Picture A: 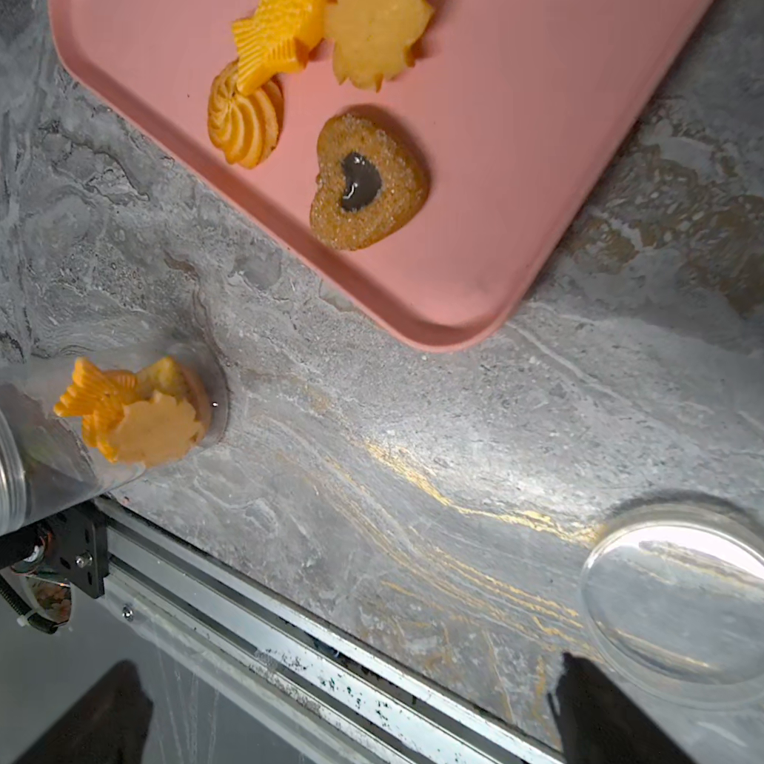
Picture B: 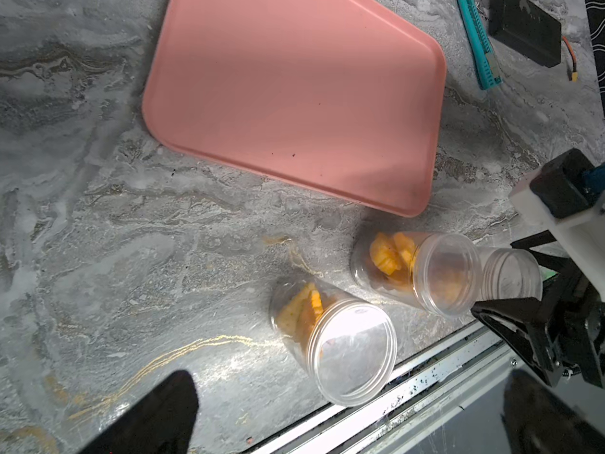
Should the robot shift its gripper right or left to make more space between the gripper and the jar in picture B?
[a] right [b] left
[b]
